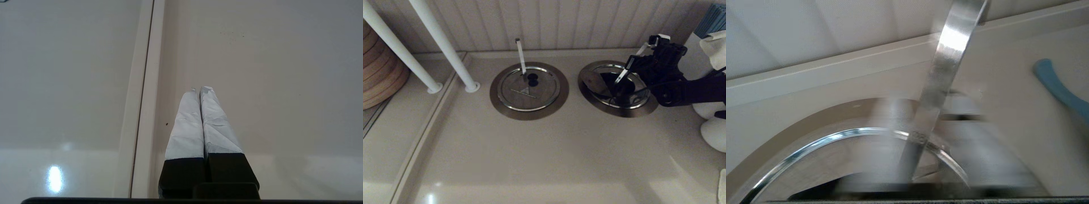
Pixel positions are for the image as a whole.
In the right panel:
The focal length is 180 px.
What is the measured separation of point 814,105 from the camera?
227 millimetres

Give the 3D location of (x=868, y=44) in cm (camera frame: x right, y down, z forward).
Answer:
(-5.4, -8.0, 24.9)

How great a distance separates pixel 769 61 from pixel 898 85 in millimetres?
173

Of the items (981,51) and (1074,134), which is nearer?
(1074,134)

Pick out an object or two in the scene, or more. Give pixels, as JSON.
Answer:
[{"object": "lid", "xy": [811, 147]}, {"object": "strip", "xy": [944, 71]}]

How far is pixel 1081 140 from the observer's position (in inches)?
6.97

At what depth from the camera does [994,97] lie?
21.4 centimetres

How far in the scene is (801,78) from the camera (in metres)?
0.237

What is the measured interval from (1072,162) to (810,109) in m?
0.281

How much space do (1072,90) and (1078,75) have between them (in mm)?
26

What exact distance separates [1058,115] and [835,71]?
0.267 meters

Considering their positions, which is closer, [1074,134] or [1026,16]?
[1074,134]

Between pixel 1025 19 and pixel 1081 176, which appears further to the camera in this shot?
pixel 1025 19

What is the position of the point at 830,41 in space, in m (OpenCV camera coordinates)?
(-0.101, -0.080, 0.234)

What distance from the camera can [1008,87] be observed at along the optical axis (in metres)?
0.221

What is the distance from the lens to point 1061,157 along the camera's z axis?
17.0 cm

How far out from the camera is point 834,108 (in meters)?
0.215

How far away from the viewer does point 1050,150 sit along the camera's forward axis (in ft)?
0.570
